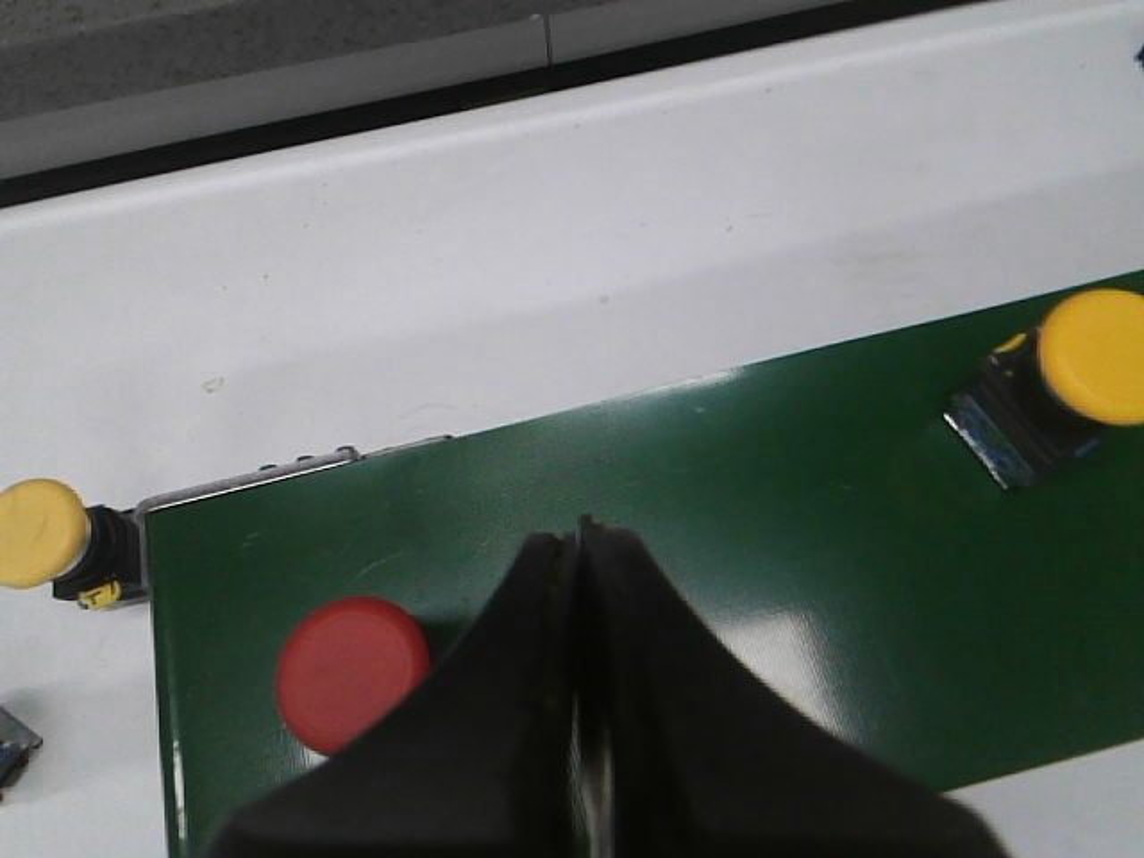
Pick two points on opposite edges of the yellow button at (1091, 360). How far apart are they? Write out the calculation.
Actual size: about 3.6 cm
Edge pixels: (1091, 290), (1091, 417)
Apparent size = 417 - 290 = 127 px
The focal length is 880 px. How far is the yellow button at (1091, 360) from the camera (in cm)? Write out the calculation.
Depth = focal length * actual size / apparent size = 880 * 3.6 / 127 = 24.9 cm
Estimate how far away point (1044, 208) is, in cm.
40.1
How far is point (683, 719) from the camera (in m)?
0.068
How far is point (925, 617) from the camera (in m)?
0.280
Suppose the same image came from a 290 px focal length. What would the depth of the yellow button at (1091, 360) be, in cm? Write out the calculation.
Depth = focal length * actual size / apparent size = 290 * 3.6 / 127 = 8.2 cm
